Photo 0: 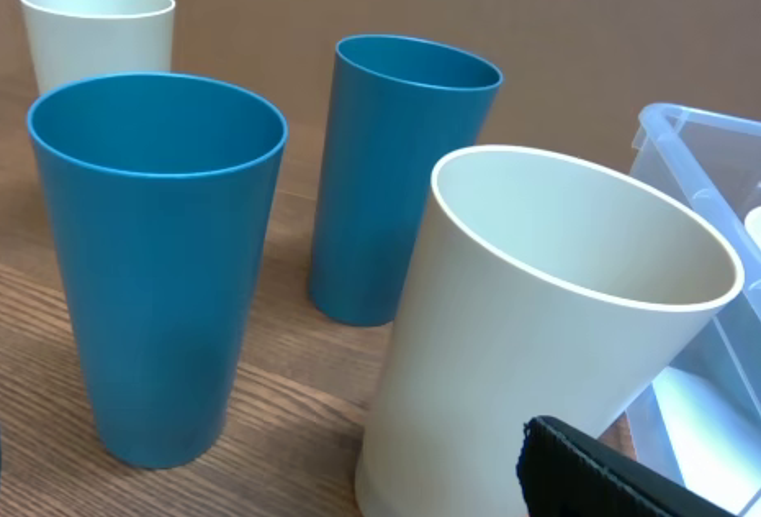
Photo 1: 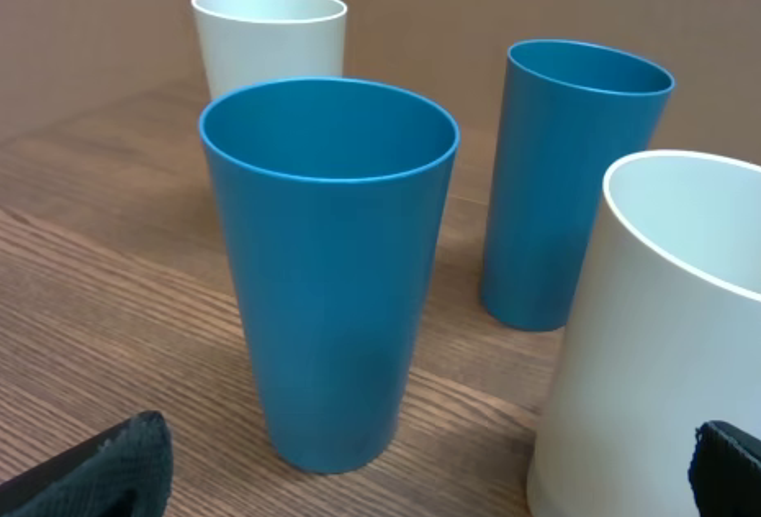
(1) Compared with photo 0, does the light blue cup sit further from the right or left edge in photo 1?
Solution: left
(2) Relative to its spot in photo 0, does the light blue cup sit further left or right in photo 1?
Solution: right
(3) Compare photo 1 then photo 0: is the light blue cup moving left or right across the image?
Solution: left
